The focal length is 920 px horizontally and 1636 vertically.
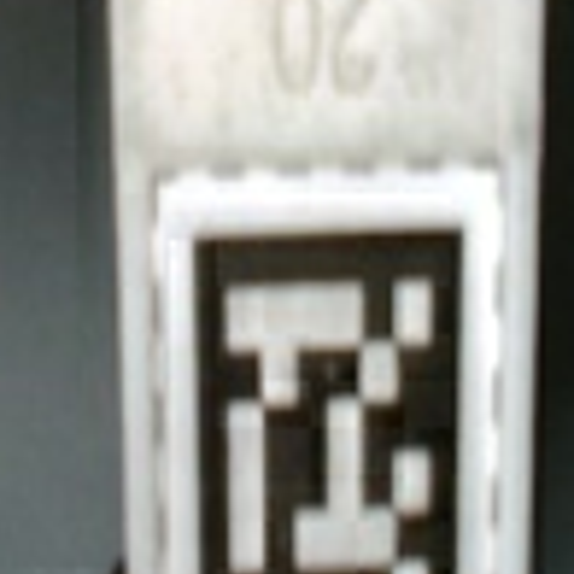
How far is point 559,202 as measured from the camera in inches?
3.93

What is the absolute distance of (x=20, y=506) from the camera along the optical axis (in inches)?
4.53

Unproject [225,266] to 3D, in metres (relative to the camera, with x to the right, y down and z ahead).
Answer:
(-0.004, -0.001, 0.067)

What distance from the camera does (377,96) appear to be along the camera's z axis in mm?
65

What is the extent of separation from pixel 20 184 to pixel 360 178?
0.054 meters

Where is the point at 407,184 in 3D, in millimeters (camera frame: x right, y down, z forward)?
(9, -4, 66)

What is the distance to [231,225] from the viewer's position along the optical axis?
0.066 meters

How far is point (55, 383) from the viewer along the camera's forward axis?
11.1 centimetres

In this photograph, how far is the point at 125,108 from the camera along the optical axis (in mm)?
65

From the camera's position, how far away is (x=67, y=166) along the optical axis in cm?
10.6

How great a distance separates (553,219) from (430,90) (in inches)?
1.56

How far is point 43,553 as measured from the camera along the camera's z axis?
0.116 meters

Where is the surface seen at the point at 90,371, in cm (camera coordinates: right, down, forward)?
(-2.3, 0.6, 11.0)

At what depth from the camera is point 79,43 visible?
103 millimetres
